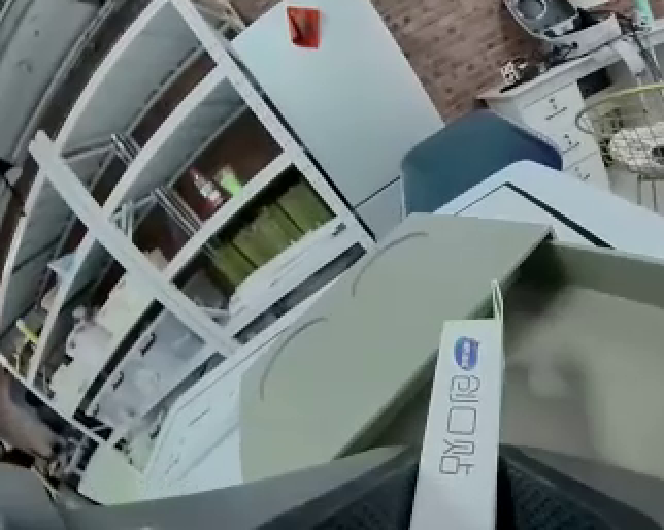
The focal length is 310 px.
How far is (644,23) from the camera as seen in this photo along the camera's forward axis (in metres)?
0.826

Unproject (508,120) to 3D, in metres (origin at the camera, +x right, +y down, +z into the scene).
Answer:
(0.432, -0.401, 0.701)

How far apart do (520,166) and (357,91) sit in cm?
99.8

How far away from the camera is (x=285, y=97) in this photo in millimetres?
1232

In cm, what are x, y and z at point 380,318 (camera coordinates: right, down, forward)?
(3.2, 3.6, 21.1)

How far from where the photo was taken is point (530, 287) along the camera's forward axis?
0.585 feet

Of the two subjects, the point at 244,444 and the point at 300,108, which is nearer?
the point at 244,444

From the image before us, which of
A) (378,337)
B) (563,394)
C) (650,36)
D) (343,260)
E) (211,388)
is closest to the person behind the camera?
(563,394)

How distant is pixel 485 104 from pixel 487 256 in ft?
6.293

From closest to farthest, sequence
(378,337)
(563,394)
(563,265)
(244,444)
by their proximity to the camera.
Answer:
(563,394) < (563,265) < (378,337) < (244,444)

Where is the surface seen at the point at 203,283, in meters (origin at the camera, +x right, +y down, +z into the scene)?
(-0.829, 0.108, 2.115)

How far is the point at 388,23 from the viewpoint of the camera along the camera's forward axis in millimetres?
1543

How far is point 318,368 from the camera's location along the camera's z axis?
0.221 meters

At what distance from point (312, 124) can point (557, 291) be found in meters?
1.268

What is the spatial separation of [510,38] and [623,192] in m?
1.147

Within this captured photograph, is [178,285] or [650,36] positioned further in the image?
[178,285]

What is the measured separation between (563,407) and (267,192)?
1744 millimetres

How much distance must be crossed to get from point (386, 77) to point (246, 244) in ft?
3.587

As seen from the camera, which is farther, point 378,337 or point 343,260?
point 343,260

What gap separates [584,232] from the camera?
0.634 feet

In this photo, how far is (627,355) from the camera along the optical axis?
0.325ft

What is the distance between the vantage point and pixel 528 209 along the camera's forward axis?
27.6 cm

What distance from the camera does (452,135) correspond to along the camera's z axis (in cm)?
77.2
